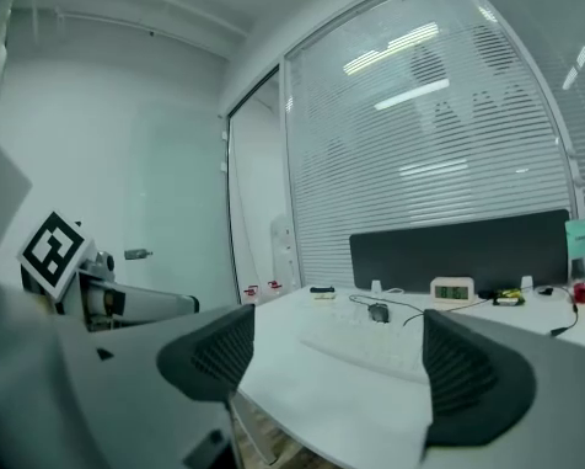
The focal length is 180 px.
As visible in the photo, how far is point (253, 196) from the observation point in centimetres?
221.2

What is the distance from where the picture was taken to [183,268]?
1.50m

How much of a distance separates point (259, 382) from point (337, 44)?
1.55m

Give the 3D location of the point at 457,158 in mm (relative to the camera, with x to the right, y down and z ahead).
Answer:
(576, -268, 459)

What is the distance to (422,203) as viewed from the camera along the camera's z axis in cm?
57.5

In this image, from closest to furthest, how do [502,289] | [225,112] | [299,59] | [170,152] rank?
[502,289] < [299,59] < [170,152] < [225,112]

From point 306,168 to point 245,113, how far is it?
6.127 ft

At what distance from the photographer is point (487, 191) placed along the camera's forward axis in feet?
1.30

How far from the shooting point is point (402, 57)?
53.7cm

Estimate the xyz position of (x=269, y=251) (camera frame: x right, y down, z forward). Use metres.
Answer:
(-0.276, 0.208, 2.285)

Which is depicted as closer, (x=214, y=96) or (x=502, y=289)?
(x=502, y=289)

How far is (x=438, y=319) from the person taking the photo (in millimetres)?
62

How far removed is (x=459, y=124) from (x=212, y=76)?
8.771 ft

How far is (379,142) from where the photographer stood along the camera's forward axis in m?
0.68

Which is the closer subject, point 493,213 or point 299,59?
point 493,213

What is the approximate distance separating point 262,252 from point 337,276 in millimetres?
1452

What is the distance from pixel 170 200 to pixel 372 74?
66.52 inches

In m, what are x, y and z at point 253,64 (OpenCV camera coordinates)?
(-0.454, -1.584, 1.391)

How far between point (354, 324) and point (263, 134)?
2.54 metres

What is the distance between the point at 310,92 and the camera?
3.132 feet

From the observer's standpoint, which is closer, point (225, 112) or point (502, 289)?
point (502, 289)

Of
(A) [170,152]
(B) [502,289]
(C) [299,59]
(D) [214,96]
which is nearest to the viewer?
(B) [502,289]

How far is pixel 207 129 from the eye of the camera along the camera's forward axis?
1645 mm
